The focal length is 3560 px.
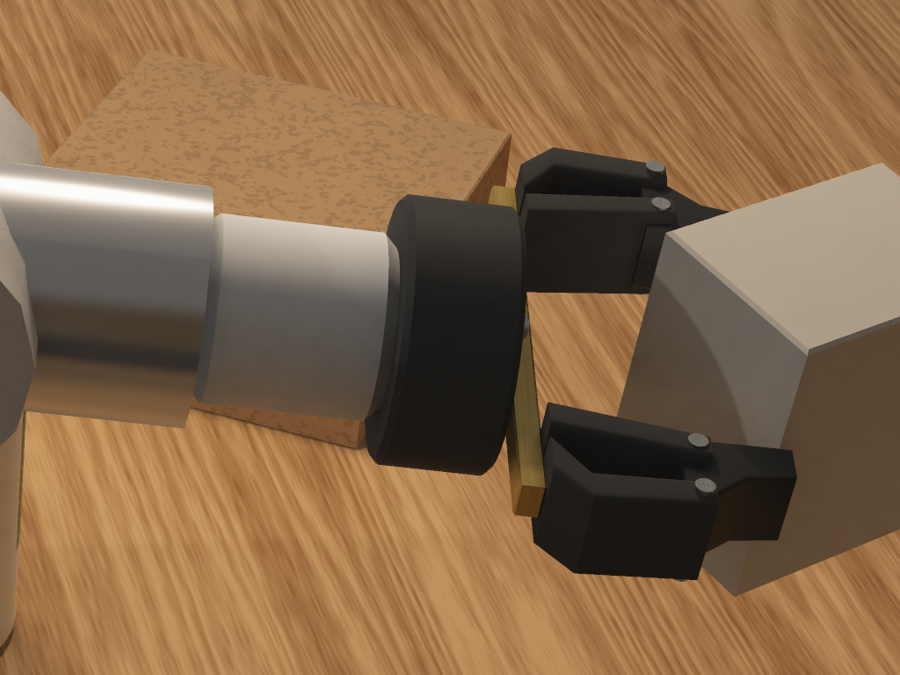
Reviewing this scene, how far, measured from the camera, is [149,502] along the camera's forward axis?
1.136 m

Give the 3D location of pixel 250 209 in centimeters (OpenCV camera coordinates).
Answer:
(-6.9, -4.4, 122.7)

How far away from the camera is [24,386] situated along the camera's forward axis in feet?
2.469

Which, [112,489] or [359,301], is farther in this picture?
[112,489]

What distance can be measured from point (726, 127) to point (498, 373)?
0.653m

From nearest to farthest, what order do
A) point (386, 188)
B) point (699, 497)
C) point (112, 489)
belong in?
point (699, 497)
point (112, 489)
point (386, 188)

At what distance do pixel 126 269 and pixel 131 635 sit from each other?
1.078 feet

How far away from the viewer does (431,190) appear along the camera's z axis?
1253 millimetres

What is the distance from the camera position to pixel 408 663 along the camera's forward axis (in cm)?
107.5

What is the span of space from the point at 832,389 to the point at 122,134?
538 mm

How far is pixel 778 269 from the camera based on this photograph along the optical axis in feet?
2.557

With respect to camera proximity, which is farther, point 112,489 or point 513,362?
point 112,489

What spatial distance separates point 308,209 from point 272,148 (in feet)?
0.148

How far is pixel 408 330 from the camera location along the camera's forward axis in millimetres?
767

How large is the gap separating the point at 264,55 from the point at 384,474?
30.7 cm

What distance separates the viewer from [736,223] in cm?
79.0

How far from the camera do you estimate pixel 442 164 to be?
1270 mm

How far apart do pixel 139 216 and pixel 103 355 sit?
0.031 m

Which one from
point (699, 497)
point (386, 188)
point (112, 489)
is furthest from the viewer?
point (386, 188)

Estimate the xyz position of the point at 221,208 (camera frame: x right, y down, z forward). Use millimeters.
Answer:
(-79, -44, 1225)

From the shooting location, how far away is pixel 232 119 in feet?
4.212

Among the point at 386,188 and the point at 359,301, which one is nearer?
the point at 359,301

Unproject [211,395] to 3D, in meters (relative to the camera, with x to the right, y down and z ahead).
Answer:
(-0.052, 0.013, 0.782)
